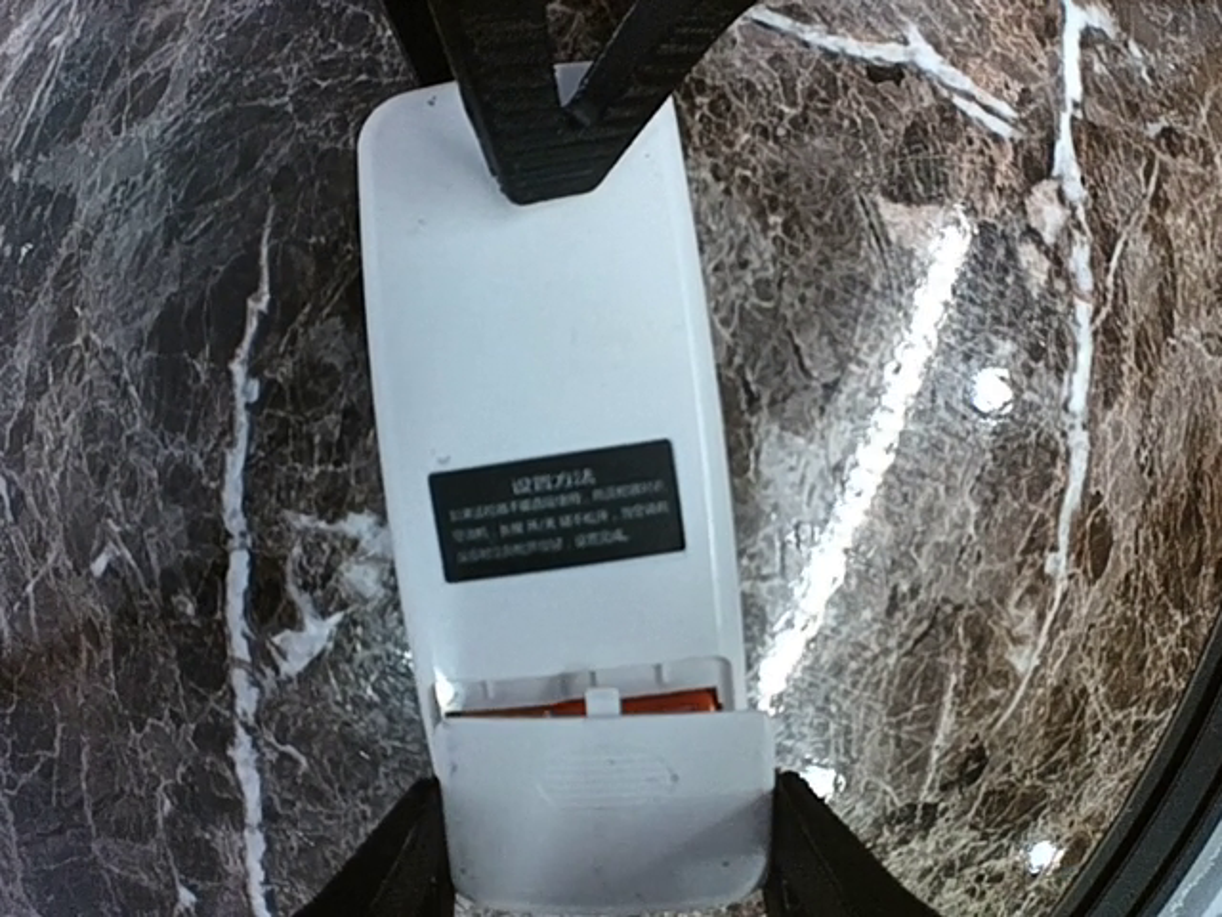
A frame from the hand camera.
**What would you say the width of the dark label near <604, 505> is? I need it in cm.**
1.7 centimeters

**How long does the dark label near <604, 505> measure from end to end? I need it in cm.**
3.7 centimeters

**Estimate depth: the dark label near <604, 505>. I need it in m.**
0.096 meters

